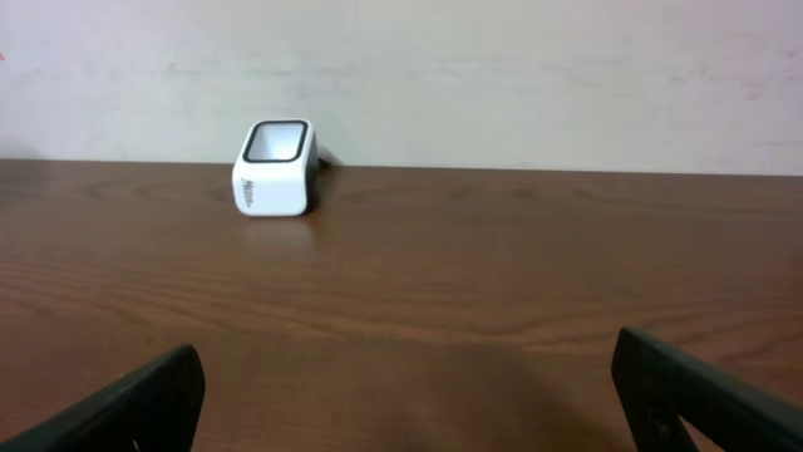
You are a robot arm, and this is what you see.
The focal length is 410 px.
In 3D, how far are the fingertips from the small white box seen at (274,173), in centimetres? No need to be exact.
~41 centimetres.
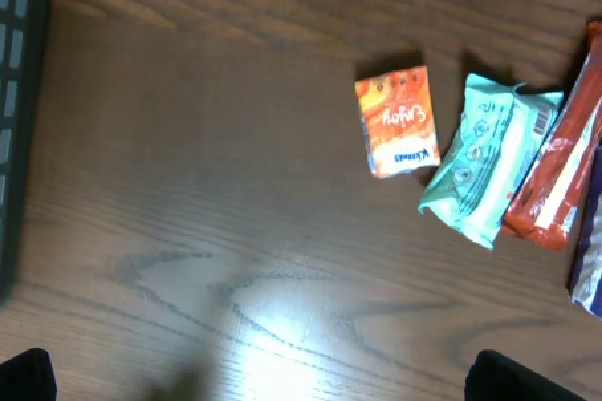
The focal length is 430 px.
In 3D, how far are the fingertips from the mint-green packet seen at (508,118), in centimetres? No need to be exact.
~29 centimetres.
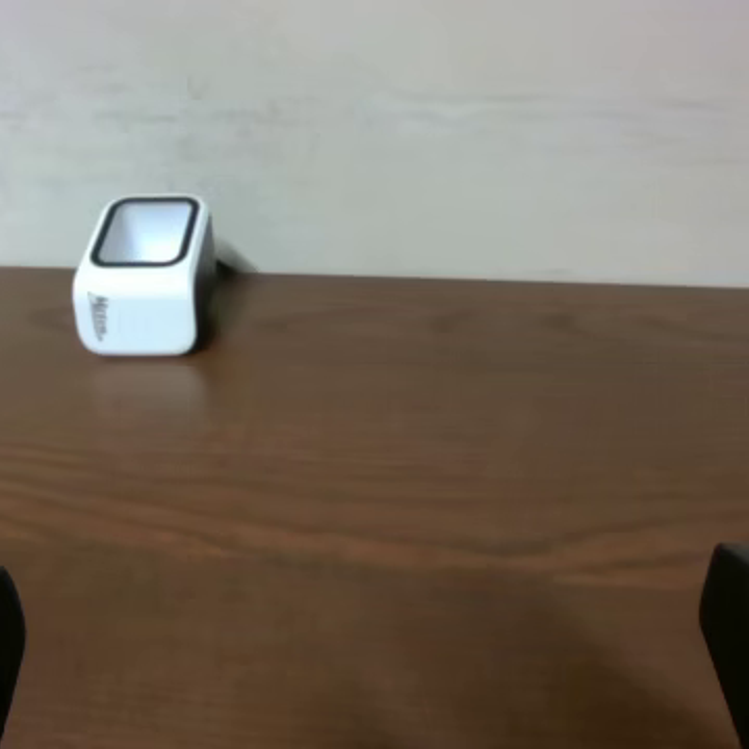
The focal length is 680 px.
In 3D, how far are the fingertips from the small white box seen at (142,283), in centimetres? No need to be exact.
~41 centimetres.
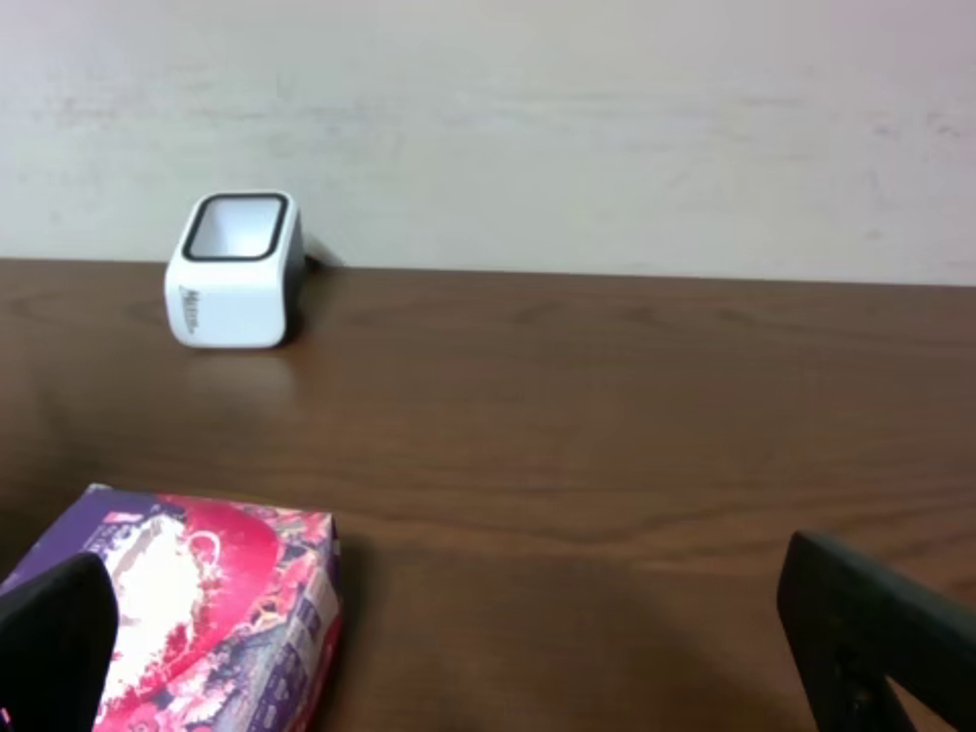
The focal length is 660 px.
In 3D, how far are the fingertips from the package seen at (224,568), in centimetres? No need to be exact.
~17 centimetres.
